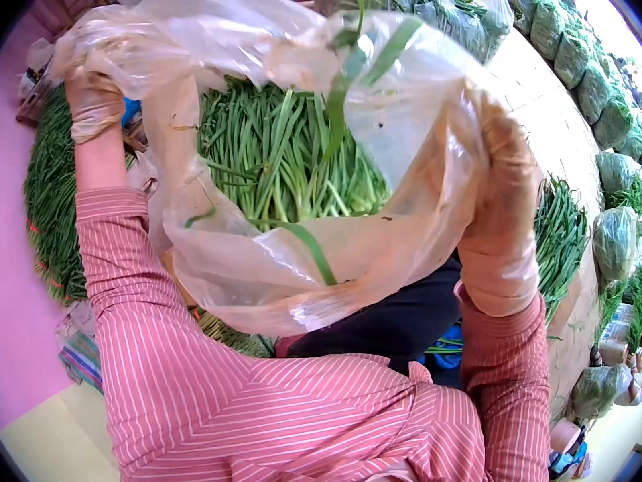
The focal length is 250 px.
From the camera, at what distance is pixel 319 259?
0.584 feet

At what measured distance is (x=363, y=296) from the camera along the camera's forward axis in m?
0.17

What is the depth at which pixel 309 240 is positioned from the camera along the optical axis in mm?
178

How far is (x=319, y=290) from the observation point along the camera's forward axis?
181 millimetres

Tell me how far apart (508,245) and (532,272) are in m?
0.04

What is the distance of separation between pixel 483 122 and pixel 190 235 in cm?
23.7

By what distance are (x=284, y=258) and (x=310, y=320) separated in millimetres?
51

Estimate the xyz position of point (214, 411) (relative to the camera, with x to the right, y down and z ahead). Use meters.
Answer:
(-0.080, 0.125, 0.136)

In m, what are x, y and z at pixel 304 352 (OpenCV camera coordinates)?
(-0.028, 0.191, 0.395)

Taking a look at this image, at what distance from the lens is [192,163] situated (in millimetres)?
272

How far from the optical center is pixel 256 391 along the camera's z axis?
0.17 metres

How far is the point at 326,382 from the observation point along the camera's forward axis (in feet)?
0.65

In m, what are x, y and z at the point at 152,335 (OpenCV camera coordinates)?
(-0.146, 0.081, 0.164)

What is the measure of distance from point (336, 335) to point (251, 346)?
0.42m

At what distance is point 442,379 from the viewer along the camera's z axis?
1.190 ft

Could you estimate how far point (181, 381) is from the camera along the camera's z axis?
5.66 inches
